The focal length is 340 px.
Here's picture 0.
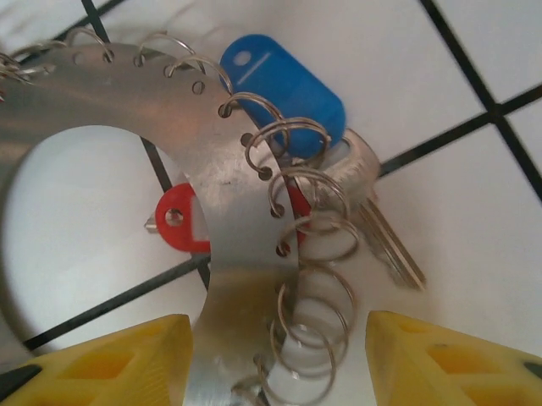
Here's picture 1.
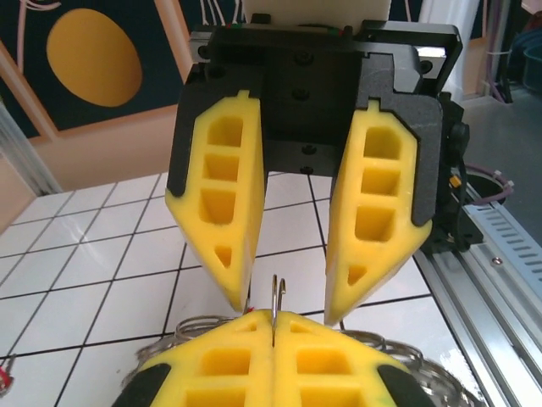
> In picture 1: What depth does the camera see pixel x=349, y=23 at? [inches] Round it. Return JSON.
{"value_in": 5}
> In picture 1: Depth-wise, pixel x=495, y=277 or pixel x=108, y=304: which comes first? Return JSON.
{"value": "pixel x=495, y=277"}
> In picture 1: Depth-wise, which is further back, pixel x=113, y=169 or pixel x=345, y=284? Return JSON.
{"value": "pixel x=113, y=169"}
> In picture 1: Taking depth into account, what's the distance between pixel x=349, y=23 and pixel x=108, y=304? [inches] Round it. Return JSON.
{"value_in": 17}
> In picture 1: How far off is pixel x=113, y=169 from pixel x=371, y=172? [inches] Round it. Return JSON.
{"value_in": 31}
